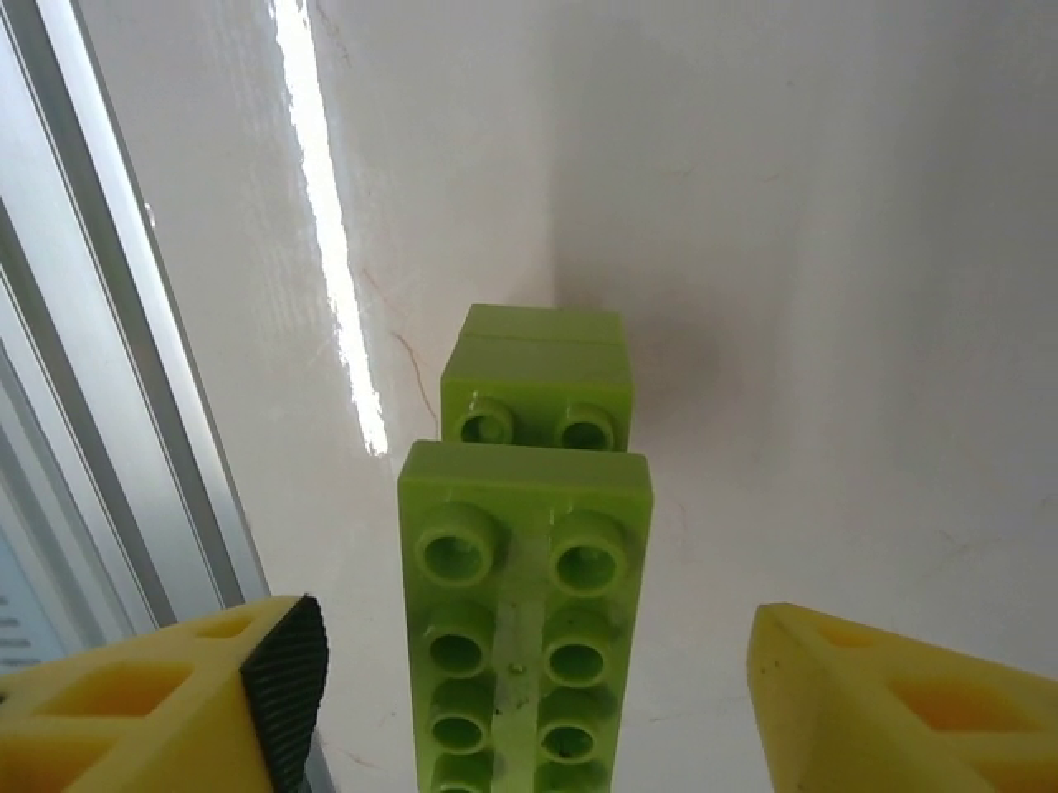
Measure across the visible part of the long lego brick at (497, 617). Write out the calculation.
Real size ≈ 3.3 cm
Edges: (407, 617), (633, 617)
Apparent size = 633 − 407 = 226 px
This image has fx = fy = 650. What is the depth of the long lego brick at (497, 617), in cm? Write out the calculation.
Depth = focal length × real size / apparent size = 650 × 3.3 / 226 = 9.5 cm
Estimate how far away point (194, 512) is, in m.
0.221
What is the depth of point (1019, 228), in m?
0.161
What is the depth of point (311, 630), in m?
0.090
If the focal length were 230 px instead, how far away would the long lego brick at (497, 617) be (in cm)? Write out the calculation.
Depth = focal length × real size / apparent size = 230 × 3.3 / 226 = 3.4 cm
